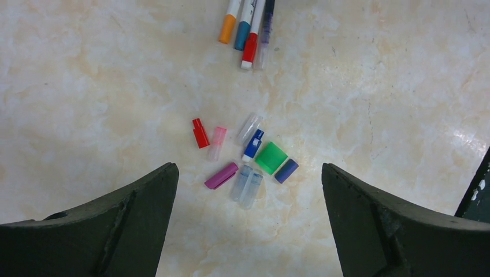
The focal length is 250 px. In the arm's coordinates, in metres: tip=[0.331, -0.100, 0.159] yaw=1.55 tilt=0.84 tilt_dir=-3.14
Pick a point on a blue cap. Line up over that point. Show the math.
Blue cap: pixel (290, 167)
Going straight down, the gripper lands at: (252, 152)
Gap right in the image ~ 0.044 m
Gap up in the image ~ -0.017 m
Image right, in the arm's axes = (cos(yaw), sin(yaw)) = (cos(1.55), sin(1.55)) = (0.021, 1.000)
Image up, in the arm's axes = (-sin(yaw), cos(yaw)) = (-1.000, 0.021)
Move = gap right * image right + gap up * image up = 0.044 * (0.021, 1.000) + (-0.017) * (-1.000, 0.021) = (0.018, 0.044) m
Goal = tip + move = (0.331, -0.100) + (0.018, 0.044) = (0.349, -0.056) m
Length of the move = sqrt(0.018**2 + 0.044**2) = 0.048 m
Already lined up (within 0.02 m)? 0.048 >= 0.02, so no
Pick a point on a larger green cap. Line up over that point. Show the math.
Larger green cap: pixel (271, 158)
Going straight down, the gripper lands at: (252, 152)
Gap right in the image ~ 0.022 m
Gap up in the image ~ -0.007 m
Image right, in the arm's axes = (cos(yaw), sin(yaw)) = (cos(1.55), sin(1.55)) = (0.021, 1.000)
Image up, in the arm's axes = (-sin(yaw), cos(yaw)) = (-1.000, 0.021)
Move = gap right * image right + gap up * image up = 0.022 * (0.021, 1.000) + (-0.007) * (-1.000, 0.021) = (0.007, 0.022) m
Goal = tip + move = (0.331, -0.100) + (0.007, 0.022) = (0.338, -0.078) m
Length of the move = sqrt(0.007**2 + 0.022**2) = 0.023 m
Already lined up (within 0.02 m)? 0.023 >= 0.02, so no
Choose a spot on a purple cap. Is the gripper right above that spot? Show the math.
Purple cap: pixel (225, 174)
Going straight down, the gripper lands at: (252, 152)
Gap right in the image ~ -0.030 m
Gap up in the image ~ -0.026 m
Image right, in the arm's axes = (cos(yaw), sin(yaw)) = (cos(1.55), sin(1.55)) = (0.021, 1.000)
Image up, in the arm's axes = (-sin(yaw), cos(yaw)) = (-1.000, 0.021)
Move = gap right * image right + gap up * image up = -0.030 * (0.021, 1.000) + (-0.026) * (-1.000, 0.021) = (0.025, -0.031) m
Goal = tip + move = (0.331, -0.100) + (0.025, -0.031) = (0.356, -0.131) m
Length of the move = sqrt(0.025**2 + (-0.031)**2) = 0.040 m
Lined up (within 0.02 m)? 0.040 >= 0.02, so no
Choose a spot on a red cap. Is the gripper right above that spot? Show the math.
Red cap: pixel (199, 132)
Going straight down, the gripper lands at: (252, 152)
Gap right in the image ~ -0.059 m
Gap up in the image ~ 0.023 m
Image right, in the arm's axes = (cos(yaw), sin(yaw)) = (cos(1.55), sin(1.55)) = (0.021, 1.000)
Image up, in the arm's axes = (-sin(yaw), cos(yaw)) = (-1.000, 0.021)
Move = gap right * image right + gap up * image up = -0.059 * (0.021, 1.000) + 0.023 * (-1.000, 0.021) = (-0.024, -0.059) m
Goal = tip + move = (0.331, -0.100) + (-0.024, -0.059) = (0.307, -0.159) m
Length of the move = sqrt((-0.024)**2 + (-0.059)**2) = 0.064 m
Lined up (within 0.02 m)? 0.064 >= 0.02, so no
